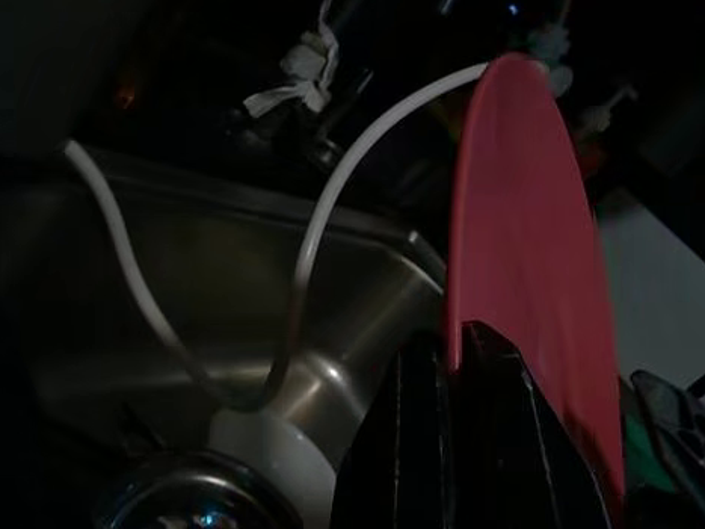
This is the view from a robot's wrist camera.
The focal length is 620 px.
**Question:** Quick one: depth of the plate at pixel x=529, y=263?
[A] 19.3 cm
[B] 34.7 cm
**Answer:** [A]

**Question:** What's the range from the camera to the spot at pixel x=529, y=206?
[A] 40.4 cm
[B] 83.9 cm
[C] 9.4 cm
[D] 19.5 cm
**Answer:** [D]

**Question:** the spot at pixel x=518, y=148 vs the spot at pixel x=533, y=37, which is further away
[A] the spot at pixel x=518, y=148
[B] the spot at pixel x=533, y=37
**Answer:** [B]

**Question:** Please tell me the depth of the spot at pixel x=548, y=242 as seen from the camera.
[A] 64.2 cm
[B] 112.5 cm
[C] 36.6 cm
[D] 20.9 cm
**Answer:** [D]

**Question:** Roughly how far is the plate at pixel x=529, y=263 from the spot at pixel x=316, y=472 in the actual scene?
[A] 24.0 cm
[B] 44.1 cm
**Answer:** [B]

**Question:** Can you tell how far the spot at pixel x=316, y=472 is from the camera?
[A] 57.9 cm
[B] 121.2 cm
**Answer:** [A]

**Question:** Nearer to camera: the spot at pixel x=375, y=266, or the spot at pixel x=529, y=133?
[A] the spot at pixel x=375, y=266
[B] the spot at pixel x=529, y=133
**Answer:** [B]

